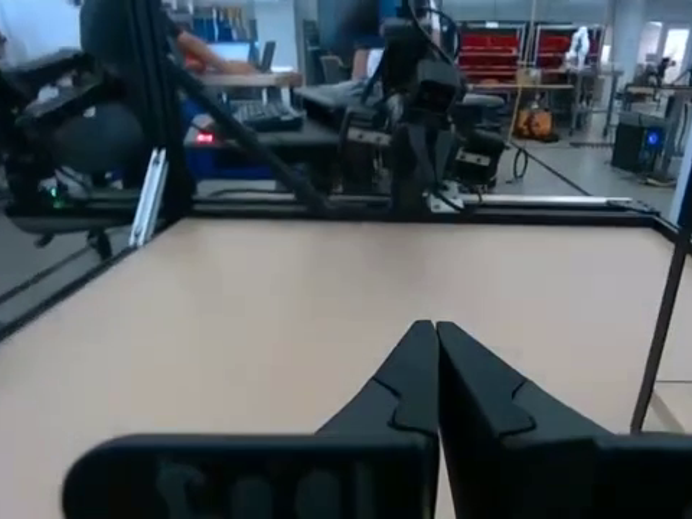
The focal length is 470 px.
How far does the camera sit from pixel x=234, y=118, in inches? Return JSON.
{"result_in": 27.3}
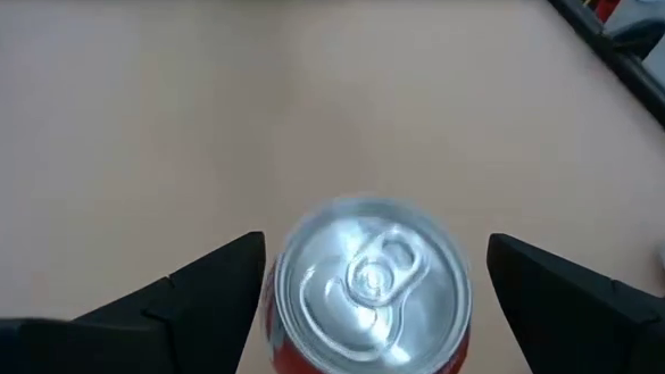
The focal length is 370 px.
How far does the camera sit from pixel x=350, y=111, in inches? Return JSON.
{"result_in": 12.7}
